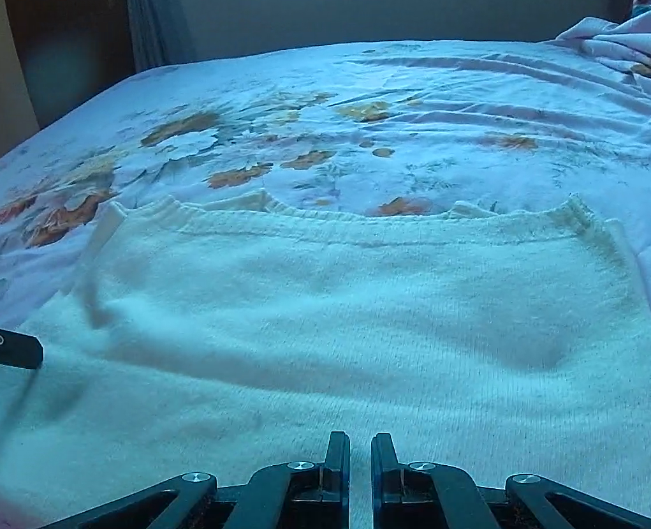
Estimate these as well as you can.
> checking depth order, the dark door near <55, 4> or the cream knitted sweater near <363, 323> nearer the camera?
cream knitted sweater
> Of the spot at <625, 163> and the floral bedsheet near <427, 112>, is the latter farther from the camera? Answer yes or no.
yes
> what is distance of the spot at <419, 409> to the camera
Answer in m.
0.196
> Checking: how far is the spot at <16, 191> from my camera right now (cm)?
60.6
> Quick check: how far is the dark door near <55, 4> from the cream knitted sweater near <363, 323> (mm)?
2537
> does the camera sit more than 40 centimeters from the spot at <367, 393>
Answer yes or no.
no
